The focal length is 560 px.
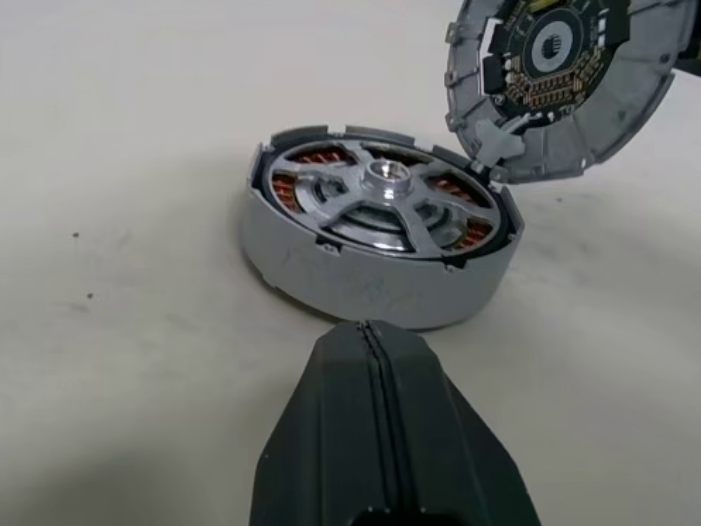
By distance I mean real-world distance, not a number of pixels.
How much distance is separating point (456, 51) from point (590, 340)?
11.1 cm

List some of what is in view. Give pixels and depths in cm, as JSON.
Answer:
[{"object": "lid", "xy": [571, 57], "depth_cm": 17.1}, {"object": "spoked rotor", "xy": [384, 202], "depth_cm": 18.1}]

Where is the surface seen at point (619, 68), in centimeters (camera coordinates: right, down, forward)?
(7.3, -5.3, 15.7)

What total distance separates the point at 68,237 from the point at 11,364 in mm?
56

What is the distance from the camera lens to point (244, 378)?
0.143 meters

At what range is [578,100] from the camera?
169 mm

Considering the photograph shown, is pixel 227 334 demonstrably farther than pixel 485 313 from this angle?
No

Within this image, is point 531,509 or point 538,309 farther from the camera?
point 538,309

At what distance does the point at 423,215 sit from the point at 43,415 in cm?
12.5

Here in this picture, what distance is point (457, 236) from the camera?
17.9cm

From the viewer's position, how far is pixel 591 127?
0.165 metres

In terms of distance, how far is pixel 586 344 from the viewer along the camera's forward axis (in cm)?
18.6

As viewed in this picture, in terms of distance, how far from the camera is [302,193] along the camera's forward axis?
0.178 meters

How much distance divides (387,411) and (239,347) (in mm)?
92

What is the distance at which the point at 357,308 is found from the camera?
16.4cm

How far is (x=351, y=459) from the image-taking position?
60 mm

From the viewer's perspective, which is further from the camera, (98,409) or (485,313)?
(485,313)

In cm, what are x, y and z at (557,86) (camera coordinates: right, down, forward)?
(6.3, -5.4, 17.6)
